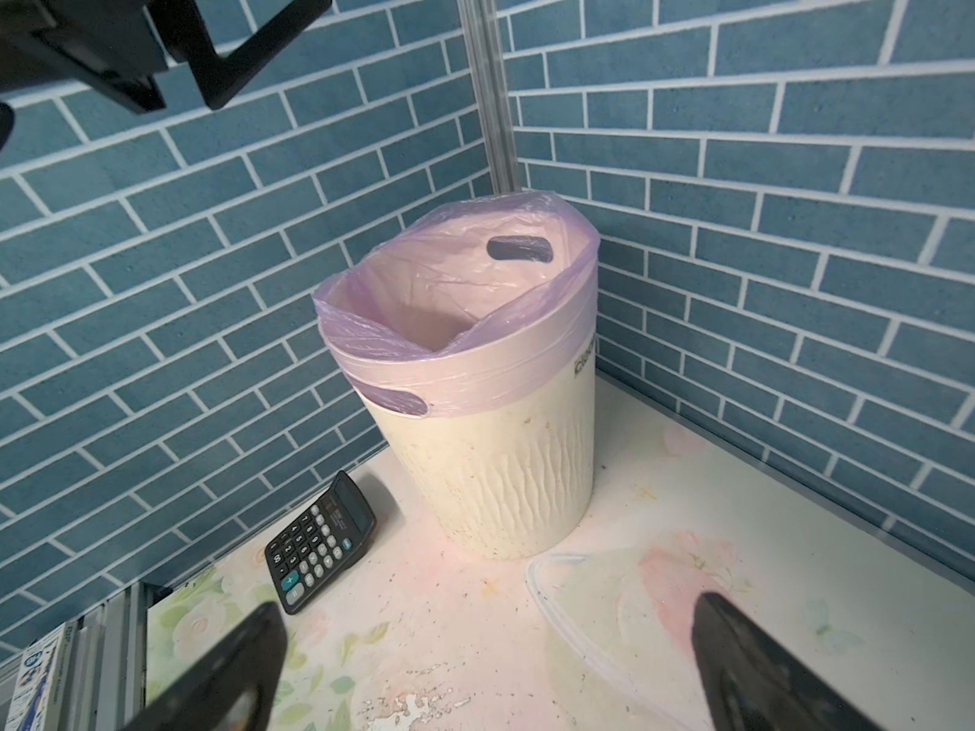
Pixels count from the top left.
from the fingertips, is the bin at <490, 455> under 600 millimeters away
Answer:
Yes.
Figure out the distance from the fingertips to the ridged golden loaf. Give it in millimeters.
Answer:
The camera can't see the ridged golden loaf from here.
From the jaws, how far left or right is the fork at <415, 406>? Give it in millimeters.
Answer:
I can't see the fork here.
